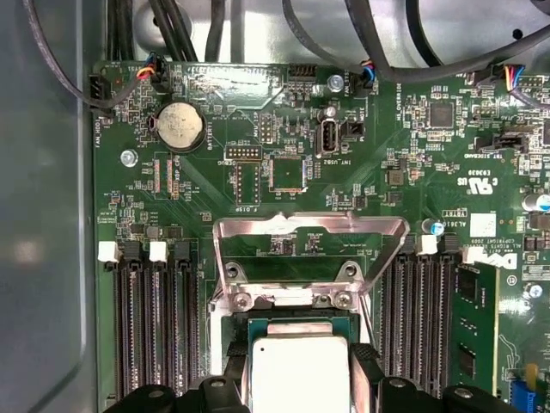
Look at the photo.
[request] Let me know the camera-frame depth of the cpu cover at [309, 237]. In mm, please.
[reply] 161 millimeters
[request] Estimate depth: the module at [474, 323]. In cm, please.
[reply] 14.4 centimeters
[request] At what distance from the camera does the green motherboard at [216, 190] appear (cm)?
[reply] 15.7 centimeters
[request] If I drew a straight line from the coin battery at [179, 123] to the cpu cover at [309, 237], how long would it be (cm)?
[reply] 7.8 centimeters
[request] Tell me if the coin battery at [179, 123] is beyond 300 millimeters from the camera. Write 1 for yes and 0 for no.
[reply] 0
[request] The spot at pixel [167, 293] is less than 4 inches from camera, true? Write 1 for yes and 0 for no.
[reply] 0
